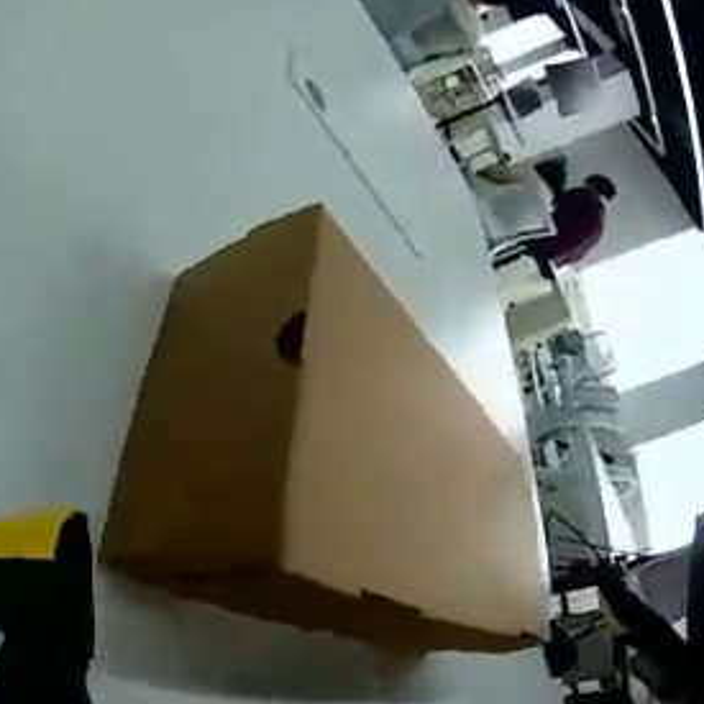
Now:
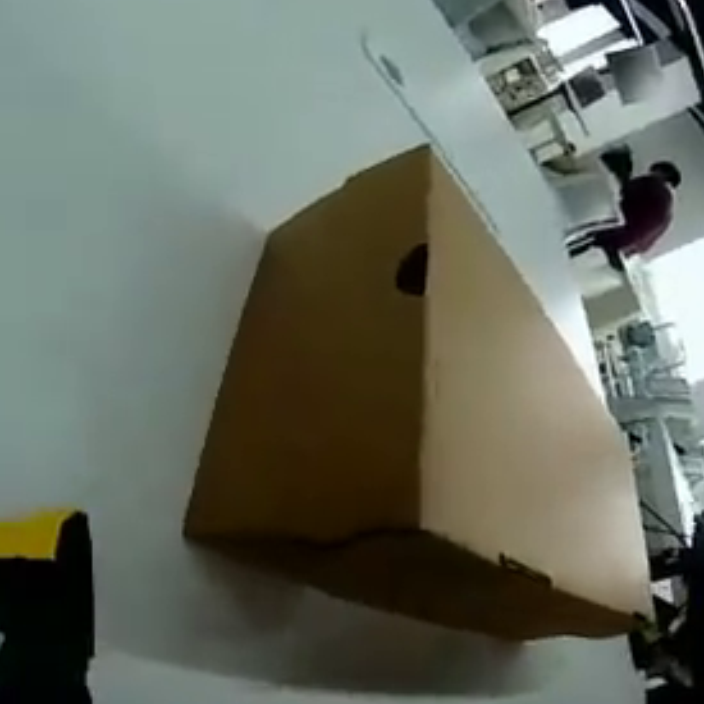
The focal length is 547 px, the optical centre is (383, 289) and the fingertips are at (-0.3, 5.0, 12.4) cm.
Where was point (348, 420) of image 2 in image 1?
[236, 472]
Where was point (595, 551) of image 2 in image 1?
[475, 578]
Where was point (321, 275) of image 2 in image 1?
[218, 325]
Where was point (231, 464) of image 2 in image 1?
[135, 498]
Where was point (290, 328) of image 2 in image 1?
[190, 372]
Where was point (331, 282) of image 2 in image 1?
[226, 333]
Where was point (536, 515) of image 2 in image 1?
[405, 549]
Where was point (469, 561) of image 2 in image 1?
[333, 596]
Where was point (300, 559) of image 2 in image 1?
[188, 586]
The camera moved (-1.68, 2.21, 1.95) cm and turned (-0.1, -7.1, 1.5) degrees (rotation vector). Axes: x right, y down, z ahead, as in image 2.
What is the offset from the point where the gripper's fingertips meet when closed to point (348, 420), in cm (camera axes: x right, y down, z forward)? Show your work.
Match in image 1: (236, 472)
Lens distortion: too large to triangulate
Depth by eye ≈ 14.6 cm
Right of the camera = (x − centre x) × depth / focal length = (348 − 383) × 14.6 / 547 = -0.9 cm
Down from the camera = (y − centre y) × depth / focal length = (420 − 289) × 14.6 / 547 = 3.5 cm
From the fingertips = (right, down, depth) − fingertips = (-0.9, 3.5, 14.6) − (-0.3, 5.0, 12.4) = (-0.6, -1.5, 2.2) cm
Is that point where the fingertips would close? no
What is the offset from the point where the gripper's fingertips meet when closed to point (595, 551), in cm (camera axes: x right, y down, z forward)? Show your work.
Match in image 1: (475, 578)
Lens distortion: too large to triangulate
Depth by eye ≈ 21.6 cm
Right of the camera ≈ 9.7 cm
Down from the camera ≈ 12.0 cm
From the fingertips = (right, down, depth) − fingertips = (9.7, 12.0, 21.6) − (-0.3, 5.0, 12.4) = (10.0, 7.0, 9.2) cm
Is that point where the fingertips would close? no
